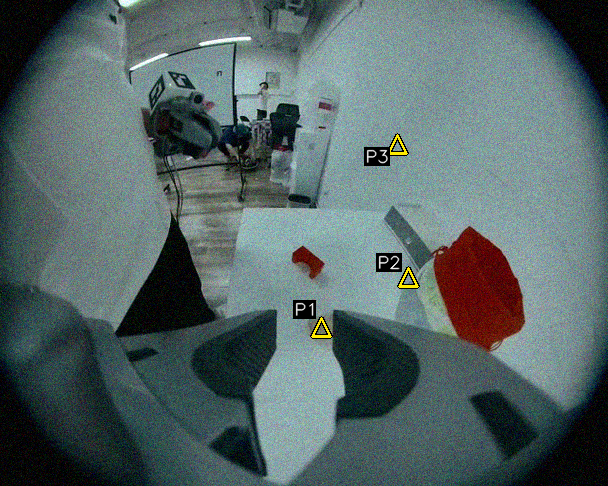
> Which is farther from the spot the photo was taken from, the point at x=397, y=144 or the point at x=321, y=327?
The point at x=397, y=144 is more distant.
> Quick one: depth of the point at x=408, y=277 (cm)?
Depth: 31 cm.
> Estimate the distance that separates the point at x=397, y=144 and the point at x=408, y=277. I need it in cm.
Estimated: 56 cm.
